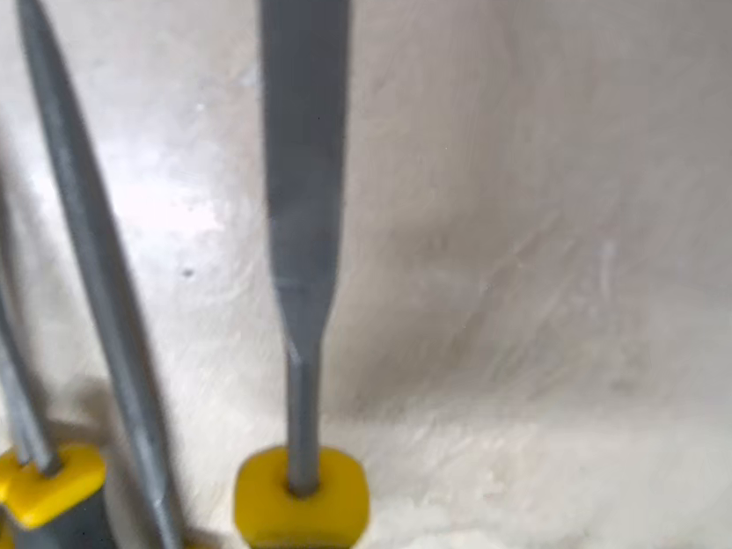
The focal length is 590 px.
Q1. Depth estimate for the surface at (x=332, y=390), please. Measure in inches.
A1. 5 in

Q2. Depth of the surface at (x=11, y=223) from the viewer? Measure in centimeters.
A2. 10 cm

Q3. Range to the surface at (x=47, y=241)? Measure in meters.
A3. 0.10 m

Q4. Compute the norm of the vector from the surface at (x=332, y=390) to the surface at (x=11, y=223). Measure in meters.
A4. 0.06 m

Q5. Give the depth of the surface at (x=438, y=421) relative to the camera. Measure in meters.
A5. 0.12 m

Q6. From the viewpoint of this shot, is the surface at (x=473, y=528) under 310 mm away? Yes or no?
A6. Yes

